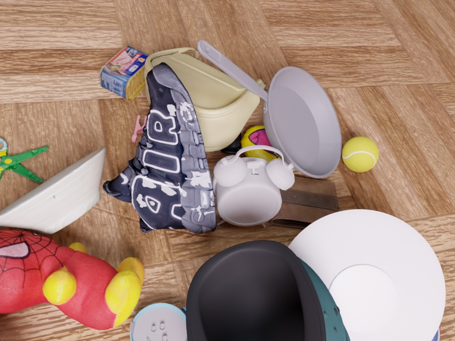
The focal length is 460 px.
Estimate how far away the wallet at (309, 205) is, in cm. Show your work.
Opposite edges: (279, 210), (338, 210)
Physical size parallel to the image plane ≈ 9.9 cm
Apparent size = 338 - 279 = 59 px
Depth = focal length × physical size / apparent size = 460 × 9.9 / 59 = 77.2 cm
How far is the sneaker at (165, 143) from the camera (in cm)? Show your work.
Opposite edges: (160, 63), (196, 233)
Physical size parallel to the image plane ≈ 24.6 cm
Apparent size = √((196 - 160)² + (233 - 63)²) = 174 px
Depth = focal length × physical size / apparent size = 460 × 24.6 / 174 = 65.0 cm
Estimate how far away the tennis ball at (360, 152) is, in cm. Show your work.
Opposite edges: (341, 154), (379, 154)
Physical size parallel to the image plane ≈ 6.8 cm
Apparent size = 379 - 341 = 38 px
Depth = focal length × physical size / apparent size = 460 × 6.8 / 38 = 82.3 cm
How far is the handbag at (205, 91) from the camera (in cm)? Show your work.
Opposite edges: (145, 60), (241, 131)
Physical size parallel to the image plane ≈ 20.9 cm
Apparent size = √((241 - 145)² + (131 - 60)²) = 119 px
Depth = focal length × physical size / apparent size = 460 × 20.9 / 119 = 80.8 cm
